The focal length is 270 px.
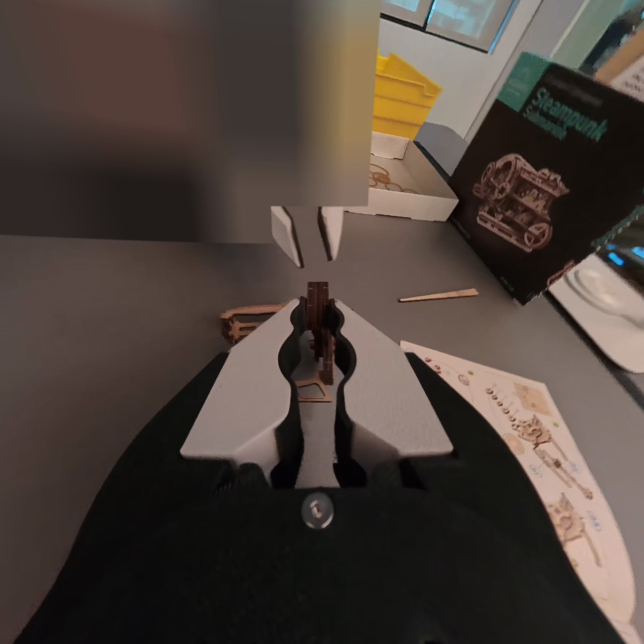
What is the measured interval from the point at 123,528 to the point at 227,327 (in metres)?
0.125

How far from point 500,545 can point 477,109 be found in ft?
12.797

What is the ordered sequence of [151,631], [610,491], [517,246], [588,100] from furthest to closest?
[517,246] > [588,100] > [610,491] > [151,631]

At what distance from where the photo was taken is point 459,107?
108.35 inches

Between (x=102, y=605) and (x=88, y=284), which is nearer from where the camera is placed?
(x=102, y=605)

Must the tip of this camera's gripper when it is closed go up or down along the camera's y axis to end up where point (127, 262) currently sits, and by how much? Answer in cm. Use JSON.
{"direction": "up", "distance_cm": 3.6}

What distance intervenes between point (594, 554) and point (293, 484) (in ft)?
0.600

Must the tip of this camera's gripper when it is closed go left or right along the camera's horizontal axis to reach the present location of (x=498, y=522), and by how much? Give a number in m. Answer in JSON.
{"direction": "right", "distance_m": 0.035}

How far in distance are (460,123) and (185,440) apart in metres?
3.853

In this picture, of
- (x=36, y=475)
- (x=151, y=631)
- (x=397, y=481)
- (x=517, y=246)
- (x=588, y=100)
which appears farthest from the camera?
(x=517, y=246)

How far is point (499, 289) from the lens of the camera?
32.0 centimetres

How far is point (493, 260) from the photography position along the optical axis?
33.0 centimetres

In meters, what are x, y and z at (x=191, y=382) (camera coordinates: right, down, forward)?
(-0.040, 0.019, 0.083)

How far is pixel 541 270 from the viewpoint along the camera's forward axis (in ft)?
0.922

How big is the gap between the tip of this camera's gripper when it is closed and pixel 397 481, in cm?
10.8

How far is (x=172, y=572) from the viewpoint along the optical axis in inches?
1.69

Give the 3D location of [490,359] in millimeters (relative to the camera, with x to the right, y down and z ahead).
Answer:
(156, 34, 250)

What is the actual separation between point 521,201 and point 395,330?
208mm

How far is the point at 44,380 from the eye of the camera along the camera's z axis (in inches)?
6.27

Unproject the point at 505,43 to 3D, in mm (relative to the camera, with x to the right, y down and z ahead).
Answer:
(1641, -2488, 2411)

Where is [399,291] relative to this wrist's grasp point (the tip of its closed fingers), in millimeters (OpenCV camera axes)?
(81, -18, 124)

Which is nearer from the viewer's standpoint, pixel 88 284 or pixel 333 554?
pixel 333 554

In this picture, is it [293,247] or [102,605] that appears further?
[293,247]

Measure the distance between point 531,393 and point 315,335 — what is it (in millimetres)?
213

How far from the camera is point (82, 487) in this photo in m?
0.135

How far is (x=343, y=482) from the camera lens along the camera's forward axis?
0.163 metres

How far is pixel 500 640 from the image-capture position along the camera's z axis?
37mm
